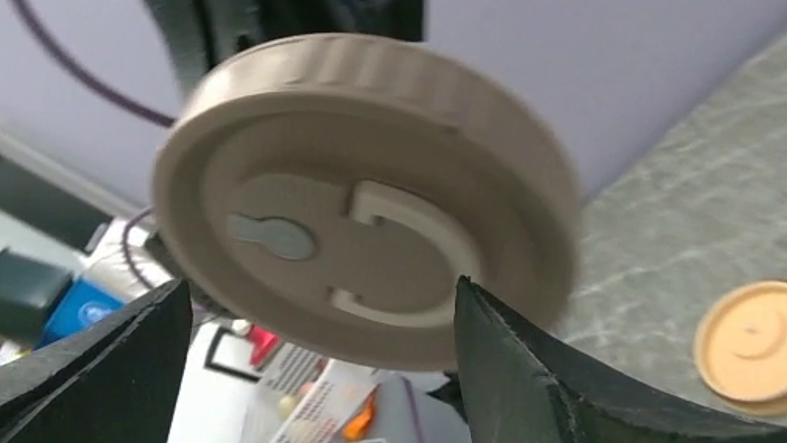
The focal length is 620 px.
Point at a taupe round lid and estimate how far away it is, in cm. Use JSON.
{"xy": [338, 173], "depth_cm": 14.8}
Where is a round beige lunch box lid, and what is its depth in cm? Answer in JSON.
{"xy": [761, 340], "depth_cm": 48.6}
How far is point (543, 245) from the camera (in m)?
0.146
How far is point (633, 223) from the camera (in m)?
0.710
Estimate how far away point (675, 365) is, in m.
0.558
